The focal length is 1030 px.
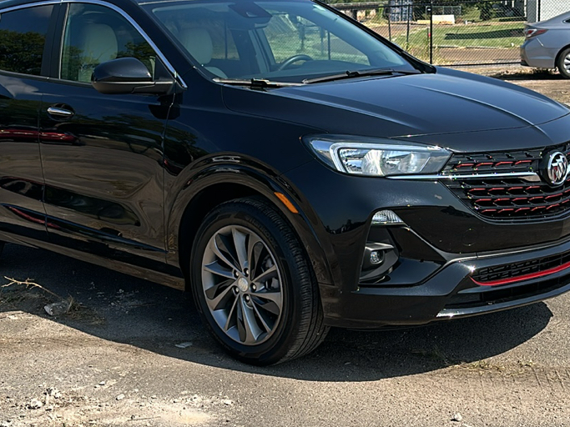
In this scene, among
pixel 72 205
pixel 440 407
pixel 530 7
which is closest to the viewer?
pixel 440 407

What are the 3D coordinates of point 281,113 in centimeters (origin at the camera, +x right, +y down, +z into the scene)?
(-2, -46, 474)

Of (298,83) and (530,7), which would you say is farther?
(530,7)

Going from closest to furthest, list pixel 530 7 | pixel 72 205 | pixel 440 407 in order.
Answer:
pixel 440 407
pixel 72 205
pixel 530 7

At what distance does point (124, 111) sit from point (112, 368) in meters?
1.35

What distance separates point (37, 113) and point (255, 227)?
1.94 m

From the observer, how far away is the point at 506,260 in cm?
460

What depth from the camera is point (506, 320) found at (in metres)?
5.61

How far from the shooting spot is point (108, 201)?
5.57 meters

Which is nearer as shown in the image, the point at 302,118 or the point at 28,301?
the point at 302,118

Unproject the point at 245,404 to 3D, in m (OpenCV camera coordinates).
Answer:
(-0.17, 0.82, 4.50)

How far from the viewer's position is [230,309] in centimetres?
503

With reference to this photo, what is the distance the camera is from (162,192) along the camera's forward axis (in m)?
5.20

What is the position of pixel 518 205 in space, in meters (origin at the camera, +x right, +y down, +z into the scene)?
(1.04, -0.04, 4.65)

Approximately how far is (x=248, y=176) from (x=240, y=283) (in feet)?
1.76

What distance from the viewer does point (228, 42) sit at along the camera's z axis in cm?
555

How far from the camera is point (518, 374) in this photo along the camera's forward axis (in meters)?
4.83

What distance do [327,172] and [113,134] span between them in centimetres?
148

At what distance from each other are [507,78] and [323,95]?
18.1 meters

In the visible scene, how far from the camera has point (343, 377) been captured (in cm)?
482

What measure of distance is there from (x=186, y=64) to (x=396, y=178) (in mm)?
1401

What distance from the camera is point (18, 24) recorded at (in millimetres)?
6410

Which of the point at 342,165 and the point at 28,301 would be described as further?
the point at 28,301
